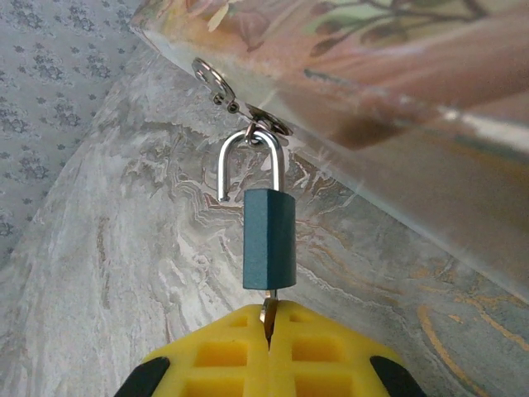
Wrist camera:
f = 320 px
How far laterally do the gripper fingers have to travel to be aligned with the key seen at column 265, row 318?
Left by 1 mm
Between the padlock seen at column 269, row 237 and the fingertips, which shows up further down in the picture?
The fingertips
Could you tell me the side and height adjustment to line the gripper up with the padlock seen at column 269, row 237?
Left by 0 mm / up by 30 mm
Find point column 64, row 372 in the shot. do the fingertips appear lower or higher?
Higher
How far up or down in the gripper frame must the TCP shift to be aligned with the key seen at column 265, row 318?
Up by 10 mm
